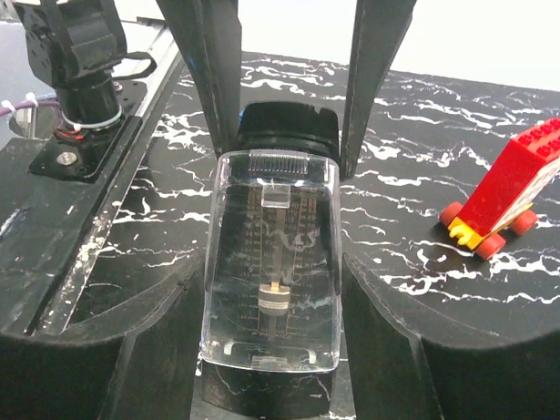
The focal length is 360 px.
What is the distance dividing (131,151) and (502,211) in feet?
1.280

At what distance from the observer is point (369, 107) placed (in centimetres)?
12.8

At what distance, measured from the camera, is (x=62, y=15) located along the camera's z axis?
315mm

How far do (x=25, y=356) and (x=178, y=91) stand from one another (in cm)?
51.3

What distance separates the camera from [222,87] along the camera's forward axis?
13.6 centimetres

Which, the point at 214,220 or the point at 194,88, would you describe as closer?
the point at 214,220

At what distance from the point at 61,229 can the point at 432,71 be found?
2.060ft

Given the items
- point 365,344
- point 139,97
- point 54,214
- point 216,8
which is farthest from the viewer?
point 139,97

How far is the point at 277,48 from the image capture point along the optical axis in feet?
2.065

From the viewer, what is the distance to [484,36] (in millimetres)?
622

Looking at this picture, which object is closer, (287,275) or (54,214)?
(287,275)

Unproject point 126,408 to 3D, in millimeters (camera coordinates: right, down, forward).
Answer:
(-28, 37, 65)

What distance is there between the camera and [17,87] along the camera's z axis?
0.472m

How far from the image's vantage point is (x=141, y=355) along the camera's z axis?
70 mm

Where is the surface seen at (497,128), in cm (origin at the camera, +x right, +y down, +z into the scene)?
(32.6, -12.3, 53.4)

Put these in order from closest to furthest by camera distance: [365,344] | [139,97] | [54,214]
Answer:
[365,344] → [54,214] → [139,97]

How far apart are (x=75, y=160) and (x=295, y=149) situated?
0.348 metres

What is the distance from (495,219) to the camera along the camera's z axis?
1.063 ft

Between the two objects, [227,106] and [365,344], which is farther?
[227,106]

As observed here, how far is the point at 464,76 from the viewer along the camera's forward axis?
0.637 m

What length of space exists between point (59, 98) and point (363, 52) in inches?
15.31

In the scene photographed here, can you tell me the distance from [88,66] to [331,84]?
13.86 inches

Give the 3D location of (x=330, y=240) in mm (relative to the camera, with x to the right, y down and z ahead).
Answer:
(18, 11, 125)
